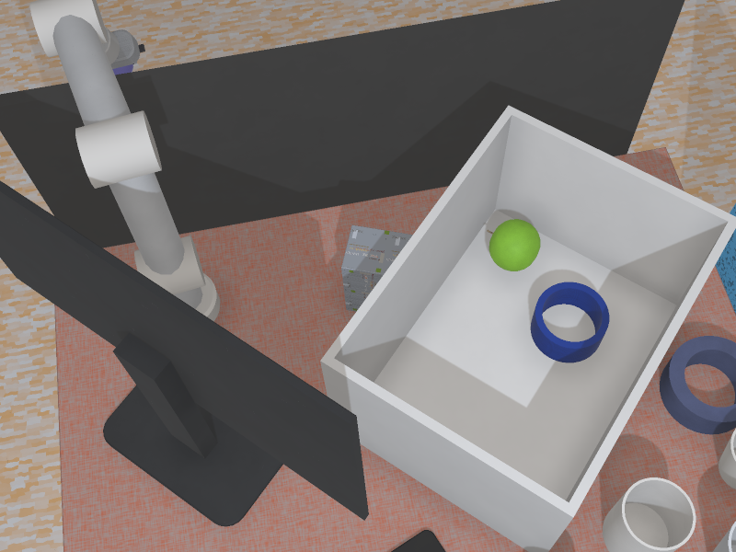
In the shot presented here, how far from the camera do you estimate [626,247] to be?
1.195 m

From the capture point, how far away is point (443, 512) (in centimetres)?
111.6

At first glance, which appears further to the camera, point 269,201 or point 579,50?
point 269,201

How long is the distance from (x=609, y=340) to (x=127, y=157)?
0.657 m

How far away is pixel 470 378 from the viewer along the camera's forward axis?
1.191 metres

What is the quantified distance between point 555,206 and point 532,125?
0.148m

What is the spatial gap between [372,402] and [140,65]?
1.597 m

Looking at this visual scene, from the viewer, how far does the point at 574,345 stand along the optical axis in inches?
45.53

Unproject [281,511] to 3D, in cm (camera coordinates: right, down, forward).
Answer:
(-10.5, 28.8, 112.2)

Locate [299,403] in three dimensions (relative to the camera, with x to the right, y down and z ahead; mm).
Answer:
(-54, 101, 731)

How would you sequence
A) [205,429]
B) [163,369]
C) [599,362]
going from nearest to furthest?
[163,369]
[205,429]
[599,362]

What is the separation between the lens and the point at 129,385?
120.5 centimetres

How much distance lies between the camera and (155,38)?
2358 millimetres

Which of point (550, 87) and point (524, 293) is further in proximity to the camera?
point (550, 87)

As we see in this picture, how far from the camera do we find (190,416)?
103.5cm

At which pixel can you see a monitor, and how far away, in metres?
(185, 375), 0.939 metres

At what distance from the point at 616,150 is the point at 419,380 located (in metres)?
0.592

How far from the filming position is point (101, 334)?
1.055 meters
